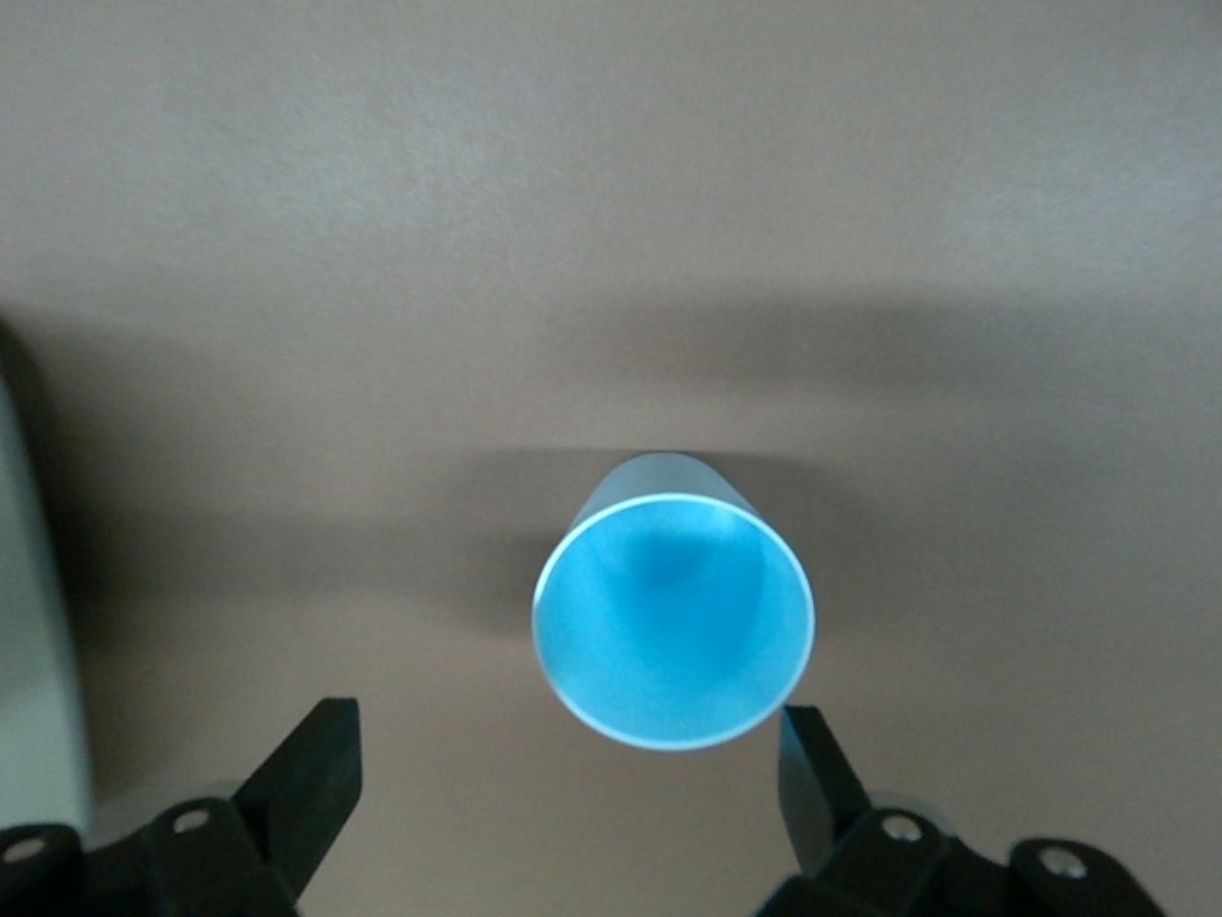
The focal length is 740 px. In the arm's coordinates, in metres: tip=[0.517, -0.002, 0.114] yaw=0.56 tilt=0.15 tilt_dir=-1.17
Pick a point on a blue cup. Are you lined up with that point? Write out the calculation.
Blue cup: pixel (673, 602)
Where the gripper would land: (594, 573)
Offset right in the picture ≈ 0.028 m
Offset up in the picture ≈ -0.014 m
Picture right, in the arm's axes = (cos(yaw), sin(yaw)) = (cos(0.56), sin(0.56)) = (0.847, 0.531)
Picture up, in the arm's axes = (-sin(yaw), cos(yaw)) = (-0.531, 0.847)
Move = offset right × picture right + offset up × picture up = 0.028 × (0.847, 0.531) + (-0.014) × (-0.531, 0.847) = (0.031, 0.003) m
Goal = tip + move = (0.517, -0.002) + (0.031, 0.003) = (0.548, 0.001) m
Length of the move = √(0.031² + 0.003²) = 0.031 m
Lined up (within 0.02 m)? 0.031 ≥ 0.02, so no
